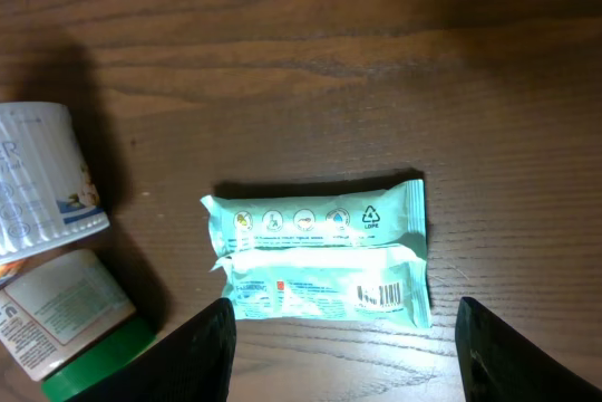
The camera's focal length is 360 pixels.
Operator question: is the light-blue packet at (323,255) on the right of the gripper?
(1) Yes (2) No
2

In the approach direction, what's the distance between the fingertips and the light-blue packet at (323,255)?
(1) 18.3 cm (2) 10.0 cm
2

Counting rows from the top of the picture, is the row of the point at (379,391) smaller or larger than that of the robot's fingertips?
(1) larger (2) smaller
1

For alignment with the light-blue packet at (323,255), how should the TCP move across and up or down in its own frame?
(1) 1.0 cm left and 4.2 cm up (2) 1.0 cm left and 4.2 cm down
2

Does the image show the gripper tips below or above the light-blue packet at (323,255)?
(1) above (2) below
2

